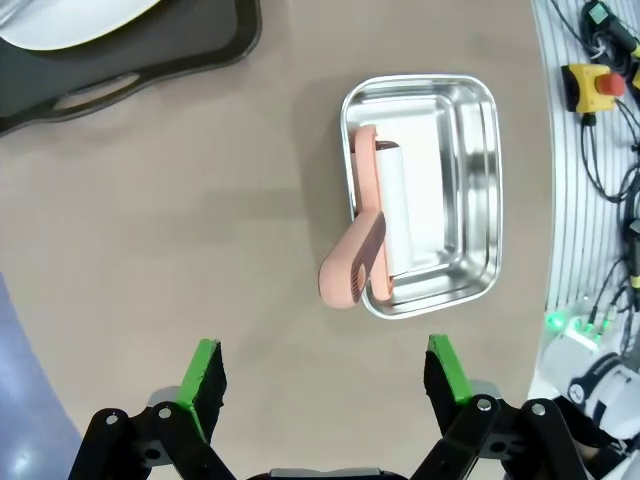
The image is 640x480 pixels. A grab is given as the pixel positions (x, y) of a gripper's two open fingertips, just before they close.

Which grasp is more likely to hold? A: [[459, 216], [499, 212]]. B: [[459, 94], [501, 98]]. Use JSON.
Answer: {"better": "A", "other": "finger_hits_object"}

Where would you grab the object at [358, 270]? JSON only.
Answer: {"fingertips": [[314, 145], [416, 162]]}

